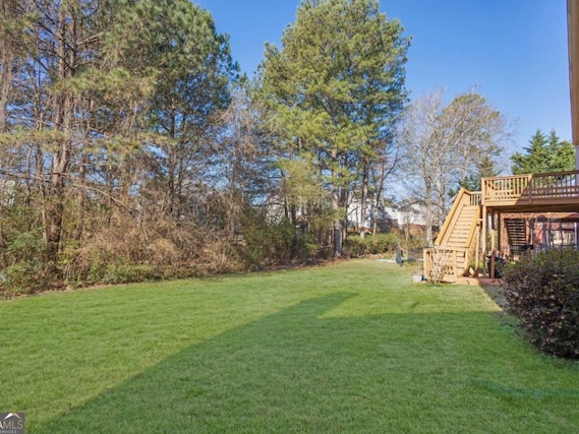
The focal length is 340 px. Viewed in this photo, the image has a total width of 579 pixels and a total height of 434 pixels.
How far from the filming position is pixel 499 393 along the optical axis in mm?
2899

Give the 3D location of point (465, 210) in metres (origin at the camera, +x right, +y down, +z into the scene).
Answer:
(5.57, -0.19, 10.99)

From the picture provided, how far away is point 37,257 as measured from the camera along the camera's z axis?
789 centimetres

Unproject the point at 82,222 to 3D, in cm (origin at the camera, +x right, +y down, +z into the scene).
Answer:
(-510, 12, 844)

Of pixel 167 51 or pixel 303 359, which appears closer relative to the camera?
pixel 303 359

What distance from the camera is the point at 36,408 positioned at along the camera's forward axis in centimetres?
264

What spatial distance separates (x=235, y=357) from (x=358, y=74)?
16.3 meters

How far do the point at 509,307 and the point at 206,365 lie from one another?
418cm

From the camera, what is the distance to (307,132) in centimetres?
1632

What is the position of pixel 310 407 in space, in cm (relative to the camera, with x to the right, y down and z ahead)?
(17, 148, 268)

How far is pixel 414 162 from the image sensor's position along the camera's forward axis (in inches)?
819

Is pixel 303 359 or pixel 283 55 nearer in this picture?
pixel 303 359

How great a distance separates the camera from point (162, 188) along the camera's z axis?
32.8 feet

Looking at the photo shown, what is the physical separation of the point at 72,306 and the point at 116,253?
254 cm

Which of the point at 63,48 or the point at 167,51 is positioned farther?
the point at 167,51

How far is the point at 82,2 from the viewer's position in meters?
8.68

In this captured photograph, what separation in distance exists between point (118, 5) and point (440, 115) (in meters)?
16.6

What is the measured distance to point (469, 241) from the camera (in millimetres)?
9622

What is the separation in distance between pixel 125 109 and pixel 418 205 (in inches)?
776

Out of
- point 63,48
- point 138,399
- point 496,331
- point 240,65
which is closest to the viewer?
point 138,399

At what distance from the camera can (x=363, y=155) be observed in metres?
18.4

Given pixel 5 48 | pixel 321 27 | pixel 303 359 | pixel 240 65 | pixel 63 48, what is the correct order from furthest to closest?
1. pixel 321 27
2. pixel 240 65
3. pixel 63 48
4. pixel 5 48
5. pixel 303 359

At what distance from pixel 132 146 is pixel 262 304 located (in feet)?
15.9
